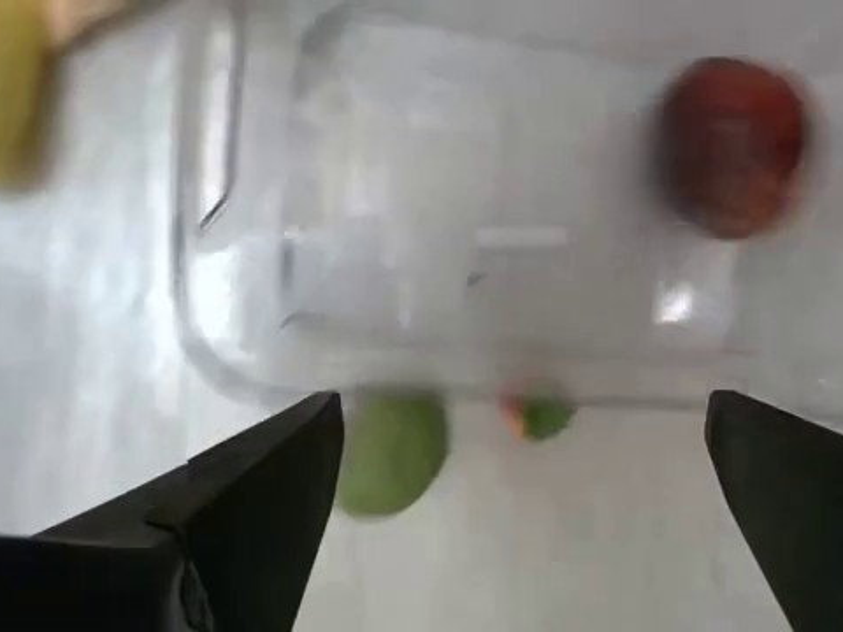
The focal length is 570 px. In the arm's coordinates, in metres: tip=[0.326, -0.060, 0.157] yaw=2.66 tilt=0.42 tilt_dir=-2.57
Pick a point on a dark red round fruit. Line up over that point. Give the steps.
Dark red round fruit: pixel (734, 122)
Where the gripper would land: (421, 365)
Error right in the picture: about 0.127 m
Error up in the picture: about 0.105 m
Picture right, in the arm's axes = (cos(yaw), sin(yaw)) = (cos(2.66), sin(2.66)) = (-0.886, 0.463)
Picture up, in the arm's axes = (-sin(yaw), cos(yaw)) = (-0.463, -0.886)
Move = error right * picture right + error up * picture up = 0.127 * (-0.886, 0.463) + 0.105 * (-0.463, -0.886) = (-0.161, -0.034) m
Target = tip + move = (0.326, -0.060) + (-0.161, -0.034) = (0.165, -0.094) m
Length of the move = sqrt((-0.161)^2 + (-0.034)^2) = 0.165 m
Lined up before the move (within 0.02 m)? 0.165 >= 0.02, so no
